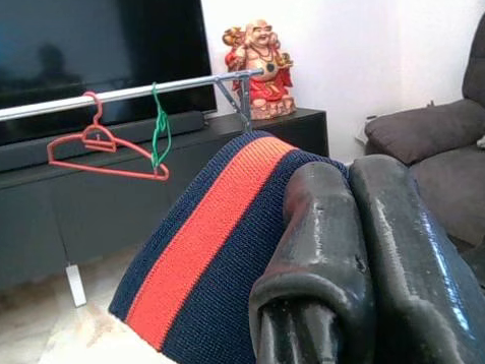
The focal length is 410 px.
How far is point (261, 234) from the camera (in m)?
0.099
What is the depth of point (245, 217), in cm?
10.0
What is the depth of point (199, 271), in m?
0.101
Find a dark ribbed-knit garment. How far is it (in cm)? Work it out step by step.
Location: (183, 291)
Endpoints: (177, 361), (271, 136)
Size in pixels = √((271 − 177)² + (361 − 136)²) = 244 px
Physical size ≈ 5.9 cm
Distance from the camera = focal length × physical size ÷ size in pixels = 410 × 5.9 ÷ 244 = 9.9 cm
